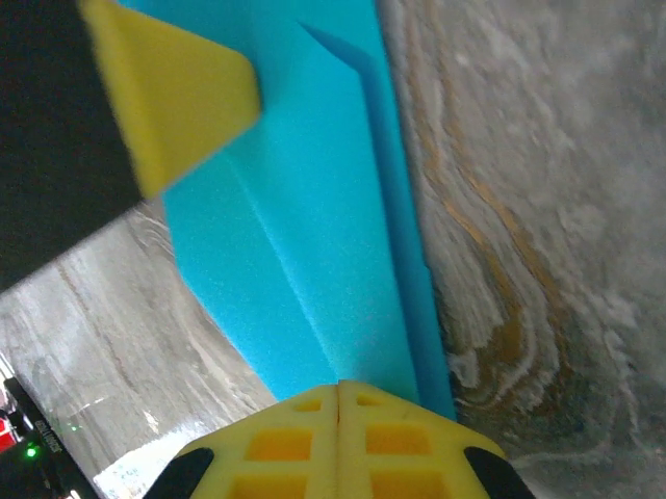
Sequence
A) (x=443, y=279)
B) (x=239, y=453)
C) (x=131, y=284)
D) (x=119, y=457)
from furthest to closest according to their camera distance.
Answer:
(x=119, y=457)
(x=131, y=284)
(x=443, y=279)
(x=239, y=453)

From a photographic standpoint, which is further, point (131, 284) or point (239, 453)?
point (131, 284)

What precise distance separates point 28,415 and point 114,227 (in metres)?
0.320

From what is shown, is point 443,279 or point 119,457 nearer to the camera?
point 443,279

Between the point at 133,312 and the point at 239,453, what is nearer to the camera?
the point at 239,453

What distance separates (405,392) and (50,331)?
0.286 metres

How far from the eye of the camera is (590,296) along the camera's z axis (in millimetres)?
68

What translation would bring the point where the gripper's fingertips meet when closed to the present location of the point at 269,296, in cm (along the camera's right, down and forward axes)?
(-2.0, -2.2, 2.7)

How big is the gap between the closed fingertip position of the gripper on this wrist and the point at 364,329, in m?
0.018

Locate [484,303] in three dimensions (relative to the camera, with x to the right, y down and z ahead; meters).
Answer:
(0.029, 0.010, 0.080)

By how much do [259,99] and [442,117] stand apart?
0.155 feet

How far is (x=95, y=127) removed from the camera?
0.228ft

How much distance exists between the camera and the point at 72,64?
0.217 feet

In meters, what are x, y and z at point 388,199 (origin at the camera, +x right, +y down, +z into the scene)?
(0.011, -0.011, 0.085)

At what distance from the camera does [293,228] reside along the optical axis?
0.105 metres

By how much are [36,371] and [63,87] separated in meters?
0.370

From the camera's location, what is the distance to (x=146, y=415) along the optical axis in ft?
0.683

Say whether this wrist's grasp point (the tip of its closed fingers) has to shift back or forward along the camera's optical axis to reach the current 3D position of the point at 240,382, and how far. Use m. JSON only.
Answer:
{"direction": "forward", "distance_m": 0.049}

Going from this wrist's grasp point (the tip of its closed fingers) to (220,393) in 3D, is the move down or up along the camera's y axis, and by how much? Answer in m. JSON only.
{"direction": "down", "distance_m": 0.019}

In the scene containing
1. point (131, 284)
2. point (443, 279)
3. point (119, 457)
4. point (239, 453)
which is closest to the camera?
point (239, 453)

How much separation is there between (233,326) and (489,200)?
0.310 ft

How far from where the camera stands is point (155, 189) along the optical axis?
0.078 m

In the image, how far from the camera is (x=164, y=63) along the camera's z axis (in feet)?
0.250

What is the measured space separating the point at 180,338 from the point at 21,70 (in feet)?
0.393

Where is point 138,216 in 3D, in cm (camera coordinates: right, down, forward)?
(-7.7, -1.3, 15.8)

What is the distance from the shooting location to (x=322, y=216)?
3.85 inches

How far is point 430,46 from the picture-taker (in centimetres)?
7.4
